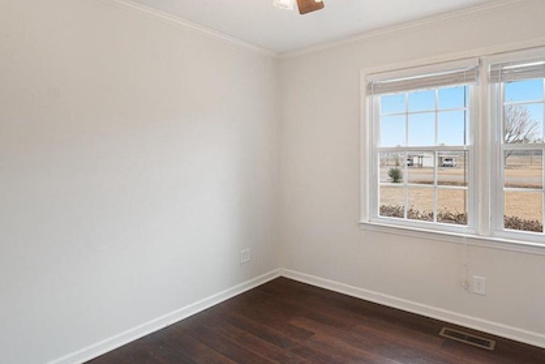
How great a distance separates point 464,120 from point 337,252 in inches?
67.0

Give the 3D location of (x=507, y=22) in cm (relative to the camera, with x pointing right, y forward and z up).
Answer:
(175, 238, 119)

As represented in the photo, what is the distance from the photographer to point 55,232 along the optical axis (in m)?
2.25

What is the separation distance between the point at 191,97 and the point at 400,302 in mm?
2588

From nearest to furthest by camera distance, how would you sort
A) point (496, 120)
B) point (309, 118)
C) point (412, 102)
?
point (496, 120)
point (412, 102)
point (309, 118)

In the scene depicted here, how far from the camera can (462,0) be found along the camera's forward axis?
2.39 meters

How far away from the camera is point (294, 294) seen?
11.3ft

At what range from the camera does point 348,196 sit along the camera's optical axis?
3346mm

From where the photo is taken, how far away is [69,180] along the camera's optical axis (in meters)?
2.29

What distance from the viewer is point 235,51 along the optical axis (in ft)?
10.8

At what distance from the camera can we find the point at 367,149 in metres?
3.20

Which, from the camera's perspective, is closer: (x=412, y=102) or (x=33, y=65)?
(x=33, y=65)

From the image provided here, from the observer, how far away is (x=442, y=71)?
269 centimetres

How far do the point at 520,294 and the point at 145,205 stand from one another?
287 cm

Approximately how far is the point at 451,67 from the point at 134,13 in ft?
8.27

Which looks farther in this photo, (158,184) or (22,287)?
(158,184)

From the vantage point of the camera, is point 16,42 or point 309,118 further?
point 309,118

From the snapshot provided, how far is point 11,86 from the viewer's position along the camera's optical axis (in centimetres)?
203

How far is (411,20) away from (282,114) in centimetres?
162

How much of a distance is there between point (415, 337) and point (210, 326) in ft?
5.19

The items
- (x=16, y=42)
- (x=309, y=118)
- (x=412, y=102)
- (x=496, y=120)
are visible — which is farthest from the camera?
(x=309, y=118)

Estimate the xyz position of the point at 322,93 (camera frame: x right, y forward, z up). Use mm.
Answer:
(526, 3442, 927)

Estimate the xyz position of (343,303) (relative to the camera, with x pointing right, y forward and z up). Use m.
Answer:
(0.67, 3.22, -1.11)
